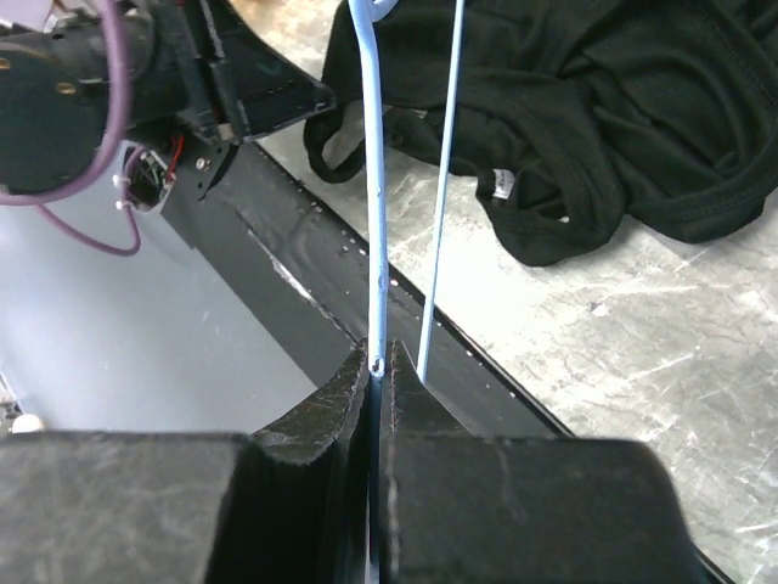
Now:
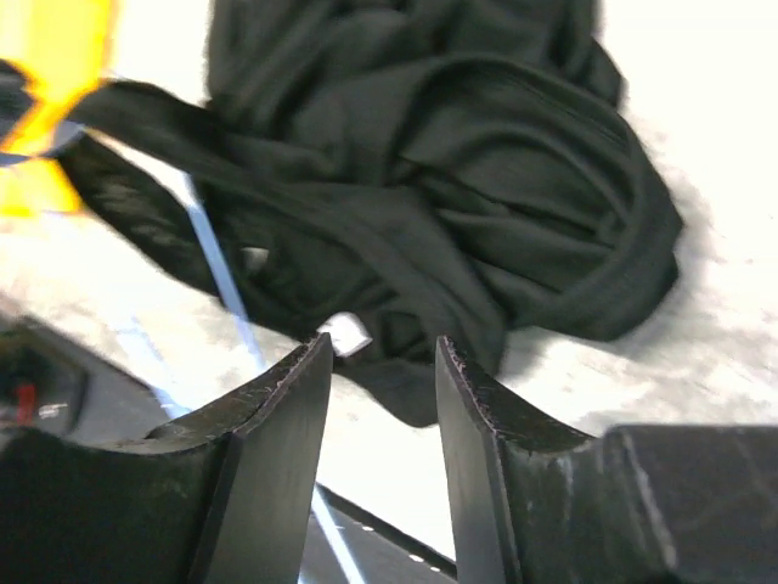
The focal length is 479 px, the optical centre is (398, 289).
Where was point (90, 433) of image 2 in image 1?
[223, 191]
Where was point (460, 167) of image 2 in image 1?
[626, 76]
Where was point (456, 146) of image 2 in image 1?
[634, 58]
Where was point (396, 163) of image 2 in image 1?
[577, 56]
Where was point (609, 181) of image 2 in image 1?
[743, 128]
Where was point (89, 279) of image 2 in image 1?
hidden
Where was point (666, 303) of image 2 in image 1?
[735, 233]
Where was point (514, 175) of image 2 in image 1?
[670, 98]
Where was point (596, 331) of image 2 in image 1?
[686, 230]
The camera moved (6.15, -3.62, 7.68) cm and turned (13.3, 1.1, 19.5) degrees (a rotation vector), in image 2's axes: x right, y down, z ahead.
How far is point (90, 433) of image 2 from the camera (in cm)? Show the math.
Same point in image 1: (223, 191)
Lens distortion: small
With the camera's turn undone = (223, 191) rotated by (-13.3, -1.1, -19.5) degrees = (210, 366)
Parallax in x = 210 - 90 = 120 px
Pixels from centre = 210 - 398 = -188 px
Depth = (focal length · move right - pixels from centre · move ahead) / parallax = (479 · 6.15 - (-188) · 7.68) / 120 = (2945.85 - (-1443.84)) / 120 = 4389.69 / 120 = 36.6 cm
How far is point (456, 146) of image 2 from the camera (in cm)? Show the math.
Same point in image 1: (634, 58)
Lens distortion: small
With the camera's turn undone = (634, 58) rotated by (-13.3, -1.1, -19.5) degrees = (538, 127)
Parallax in x = 538 - 456 = 82 px
Pixels from centre = 538 - 398 = 140 px
Depth = (focal length · move right - pixels from centre · move ahead) / parallax = (479 · 6.15 - 140 · 7.68) / 82 = (2945.85 - 1075.2) / 82 = 1870.65 / 82 = 22.8 cm
